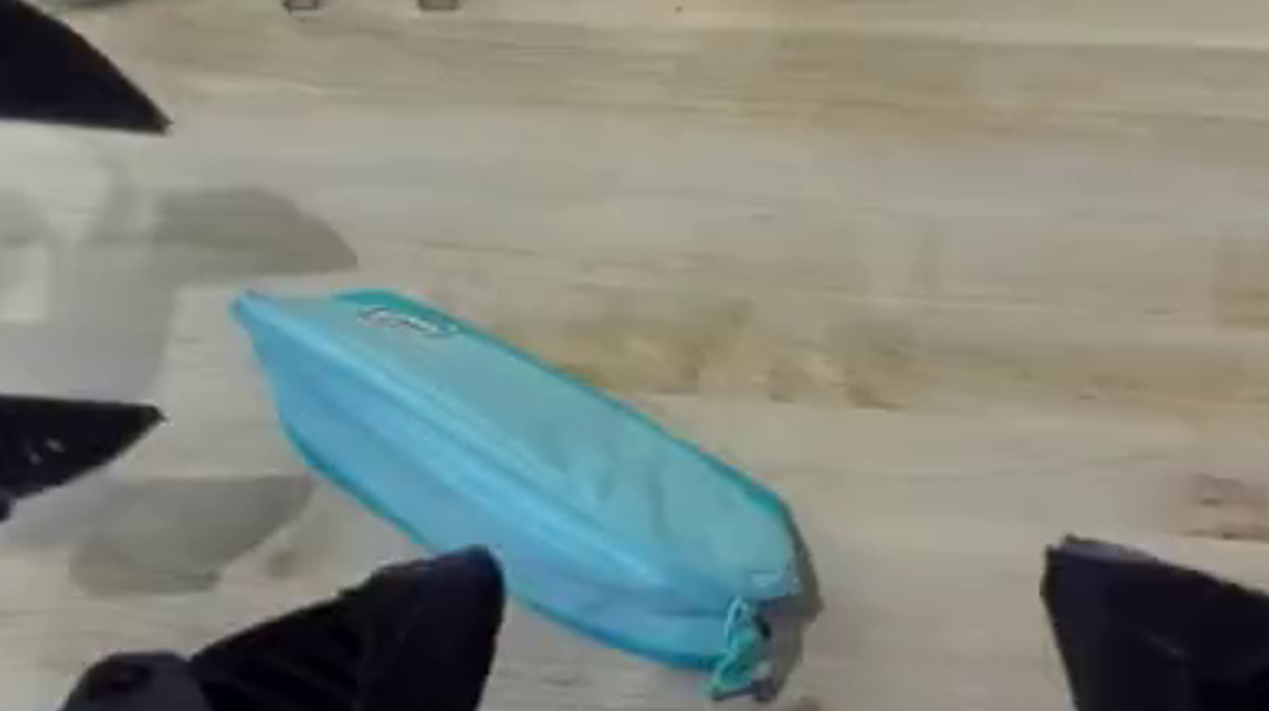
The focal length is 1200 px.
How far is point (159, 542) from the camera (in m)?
0.496
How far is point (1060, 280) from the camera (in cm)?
50.5
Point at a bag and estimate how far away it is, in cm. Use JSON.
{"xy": [513, 466], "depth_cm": 39.6}
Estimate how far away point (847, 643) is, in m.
0.465
